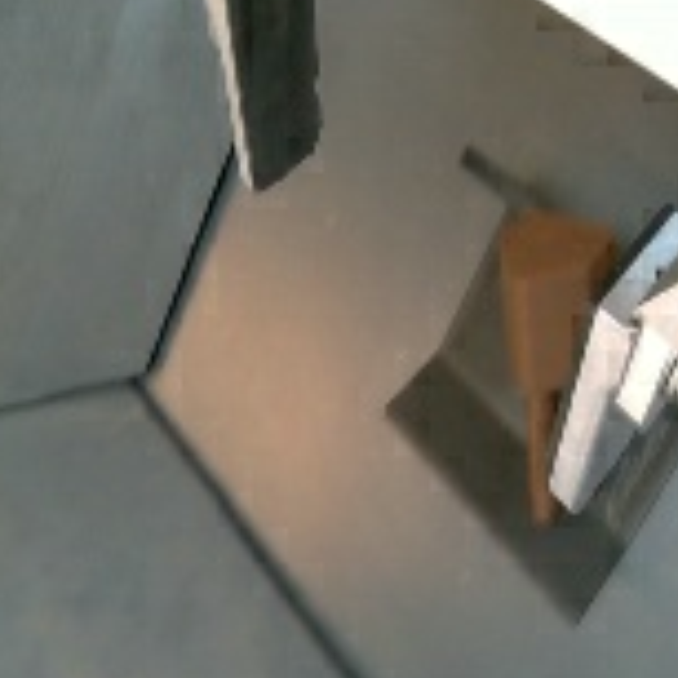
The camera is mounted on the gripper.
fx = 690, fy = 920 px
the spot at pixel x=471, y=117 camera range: 14.2 in
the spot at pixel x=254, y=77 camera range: 6.0 in
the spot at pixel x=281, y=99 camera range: 6.3 in
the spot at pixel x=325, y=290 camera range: 16.1 in
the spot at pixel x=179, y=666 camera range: 15.5 in
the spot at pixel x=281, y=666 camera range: 15.4 in
